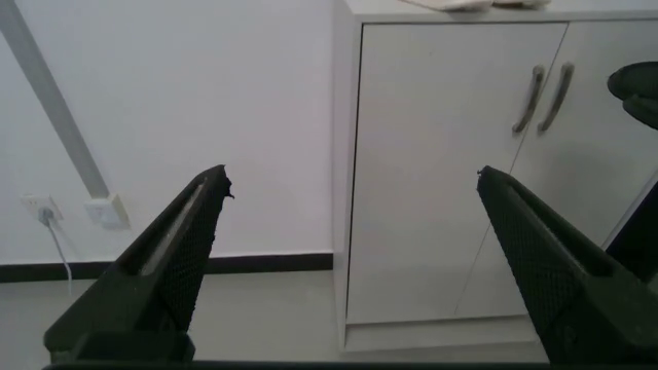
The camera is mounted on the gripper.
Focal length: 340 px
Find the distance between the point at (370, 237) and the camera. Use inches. About 20.4 in from the camera.
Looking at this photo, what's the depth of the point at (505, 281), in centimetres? Its depth is about 63.6 cm.
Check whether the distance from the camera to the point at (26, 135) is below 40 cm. Nope
